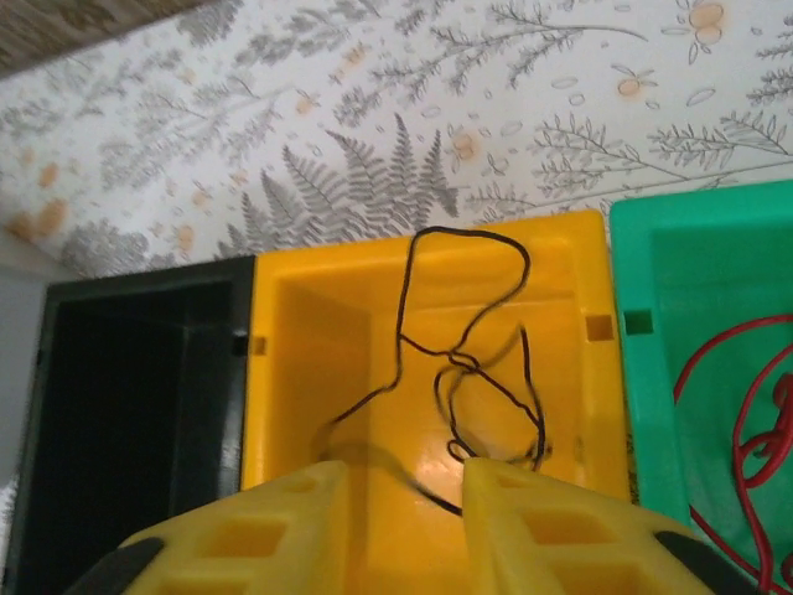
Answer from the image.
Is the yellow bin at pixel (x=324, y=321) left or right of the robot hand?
Left
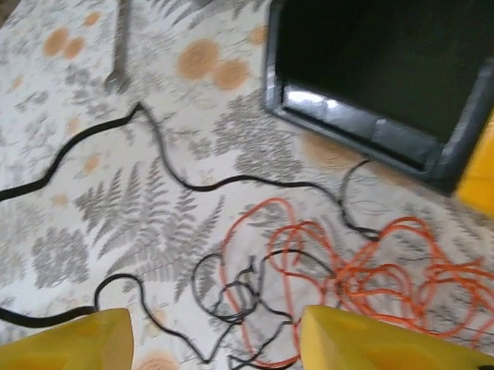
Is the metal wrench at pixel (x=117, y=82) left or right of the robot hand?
Left
